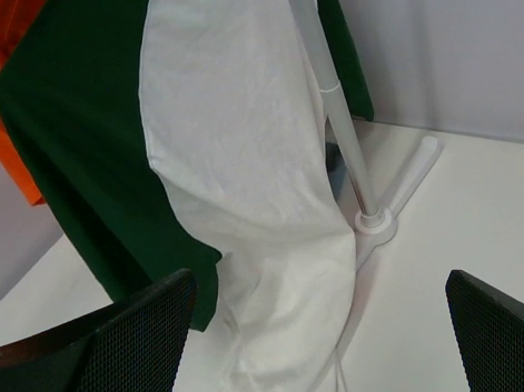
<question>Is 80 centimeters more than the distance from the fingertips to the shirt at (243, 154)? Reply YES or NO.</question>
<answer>YES</answer>
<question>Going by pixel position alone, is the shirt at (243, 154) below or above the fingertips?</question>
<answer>above</answer>
